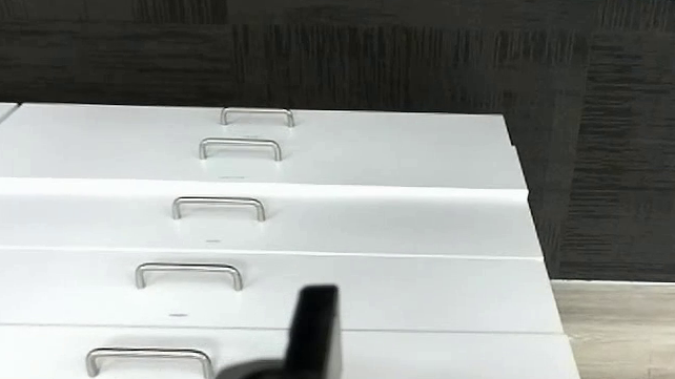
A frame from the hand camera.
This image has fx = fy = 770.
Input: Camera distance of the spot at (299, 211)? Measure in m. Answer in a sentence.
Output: Seen from the camera, the spot at (299, 211) lies at a depth of 0.97 m.
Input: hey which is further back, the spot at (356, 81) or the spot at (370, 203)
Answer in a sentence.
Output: As for the spot at (356, 81) and the spot at (370, 203), the farther away is the spot at (356, 81).
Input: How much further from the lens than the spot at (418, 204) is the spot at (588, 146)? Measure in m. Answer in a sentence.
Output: Relative to the spot at (418, 204), the spot at (588, 146) is further back by 0.39 m.
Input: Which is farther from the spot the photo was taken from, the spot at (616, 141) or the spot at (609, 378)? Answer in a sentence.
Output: Of the pair the spot at (616, 141) and the spot at (609, 378), the one farther out is the spot at (609, 378).
